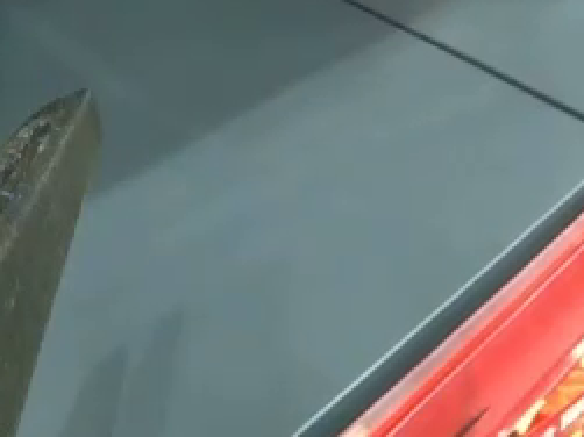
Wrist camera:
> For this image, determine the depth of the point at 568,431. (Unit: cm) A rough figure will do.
around 58 centimeters
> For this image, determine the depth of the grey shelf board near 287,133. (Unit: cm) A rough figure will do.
around 28 centimeters
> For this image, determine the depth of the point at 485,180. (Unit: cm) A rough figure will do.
around 26 centimeters
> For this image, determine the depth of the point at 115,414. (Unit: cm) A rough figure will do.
around 20 centimeters
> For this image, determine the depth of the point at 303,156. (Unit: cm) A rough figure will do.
around 27 centimeters
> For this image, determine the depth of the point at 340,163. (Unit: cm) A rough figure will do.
around 27 centimeters
